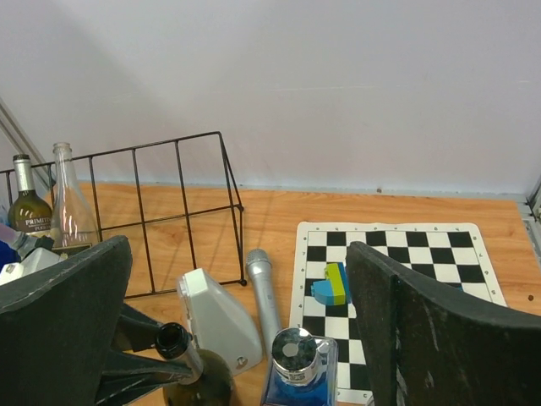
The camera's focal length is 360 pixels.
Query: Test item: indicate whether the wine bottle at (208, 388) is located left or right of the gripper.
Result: Left
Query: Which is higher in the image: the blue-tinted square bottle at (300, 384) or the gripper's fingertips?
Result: The gripper's fingertips
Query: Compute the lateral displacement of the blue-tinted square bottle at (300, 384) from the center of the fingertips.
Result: Right by 4 centimeters
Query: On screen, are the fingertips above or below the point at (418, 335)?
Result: Above
